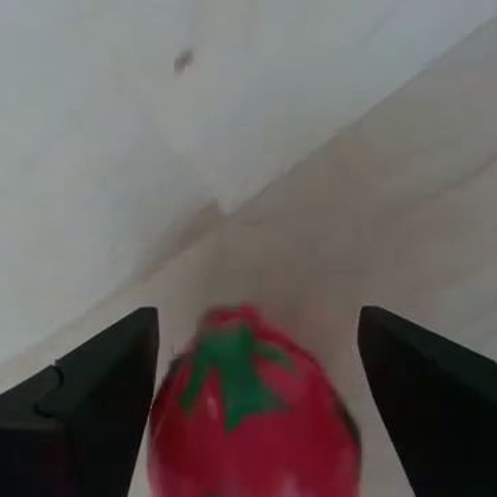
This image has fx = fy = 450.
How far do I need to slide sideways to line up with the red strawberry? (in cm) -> left 0.4
